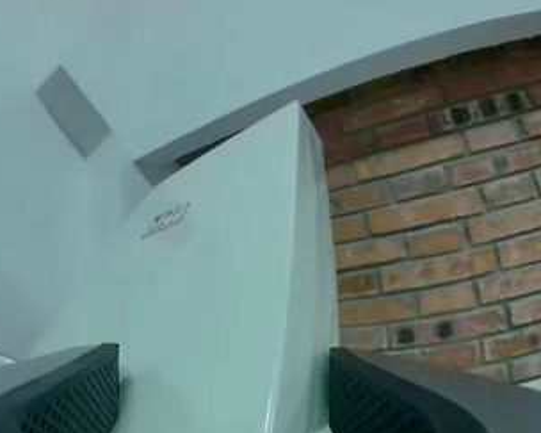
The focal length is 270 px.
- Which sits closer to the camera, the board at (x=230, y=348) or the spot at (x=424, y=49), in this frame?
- The board at (x=230, y=348), by the look of it.
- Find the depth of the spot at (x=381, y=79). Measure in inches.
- Its depth is about 22.0 inches.
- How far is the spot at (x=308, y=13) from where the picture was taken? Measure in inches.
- About 18.5 inches from the camera.
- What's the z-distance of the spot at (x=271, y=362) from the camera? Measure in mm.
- Roughly 71 millimeters.
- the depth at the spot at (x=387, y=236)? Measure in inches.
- That's 21.2 inches.
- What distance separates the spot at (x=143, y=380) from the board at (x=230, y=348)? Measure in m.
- Around 0.041 meters.
